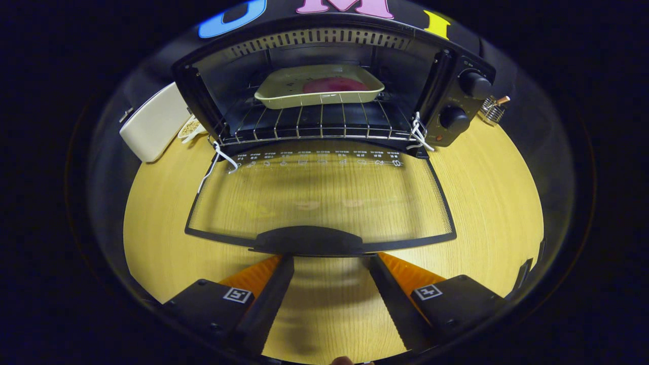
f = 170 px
Query: is the spot at pixel (217, 134) closer than 7 centimeters to the camera
a: Yes b: No
Result: b
Query: What is the distance between the camera and the spot at pixel (424, 258)?
a: 13.7 centimeters b: 26.8 centimeters
Result: a
Query: What's the extra depth of the spot at pixel (434, 138) beyond the spot at pixel (459, 227)?
a: 0.6 centimeters b: 1.3 centimeters c: 2.7 centimeters d: 0.3 centimeters
Result: c
Query: What depth would a depth sensor at the camera report for the spot at pixel (335, 215)?
a: 28.0 centimeters b: 47.6 centimeters c: 9.7 centimeters d: 16.5 centimeters
Result: d
Query: The spot at pixel (360, 281) — depth?
a: 25.0 centimeters b: 13.4 centimeters c: 7.1 centimeters d: 47.0 centimeters
Result: b
Query: Roughly how far is the spot at pixel (217, 134) from the spot at pixel (416, 147) in the actual scene?
a: 22.9 centimeters b: 15.8 centimeters
Result: a
Query: For this image, determine the depth of the spot at pixel (416, 147).
a: 61.9 centimeters b: 15.6 centimeters c: 31.1 centimeters
Result: b
